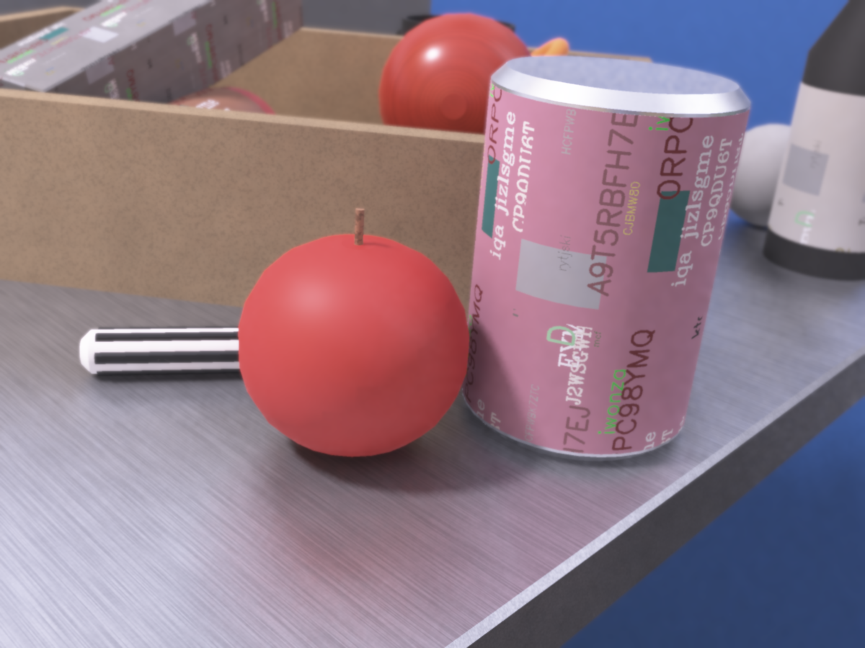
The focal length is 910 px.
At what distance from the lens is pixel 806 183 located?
435 mm

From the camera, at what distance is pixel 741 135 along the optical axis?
9.75 inches

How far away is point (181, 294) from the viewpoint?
0.364 metres

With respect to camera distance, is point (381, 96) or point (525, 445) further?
point (381, 96)

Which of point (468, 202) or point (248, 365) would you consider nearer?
point (248, 365)

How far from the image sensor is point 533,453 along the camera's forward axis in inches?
10.90

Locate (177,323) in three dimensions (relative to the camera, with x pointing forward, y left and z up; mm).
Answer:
(344, 97, 0)

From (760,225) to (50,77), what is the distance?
0.377 meters

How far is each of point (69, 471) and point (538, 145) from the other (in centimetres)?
15.7

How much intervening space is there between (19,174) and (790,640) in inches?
37.41

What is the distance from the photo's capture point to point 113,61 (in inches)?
15.12

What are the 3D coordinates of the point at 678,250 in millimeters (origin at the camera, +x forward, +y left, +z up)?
(247, -67, 20)

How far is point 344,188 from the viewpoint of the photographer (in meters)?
0.338

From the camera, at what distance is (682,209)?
24.2cm

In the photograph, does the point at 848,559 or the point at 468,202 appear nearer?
the point at 468,202

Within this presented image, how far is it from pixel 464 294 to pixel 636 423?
0.102m

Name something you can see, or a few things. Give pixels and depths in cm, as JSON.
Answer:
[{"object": "can", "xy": [597, 250], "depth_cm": 24.4}]

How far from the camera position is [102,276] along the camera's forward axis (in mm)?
365
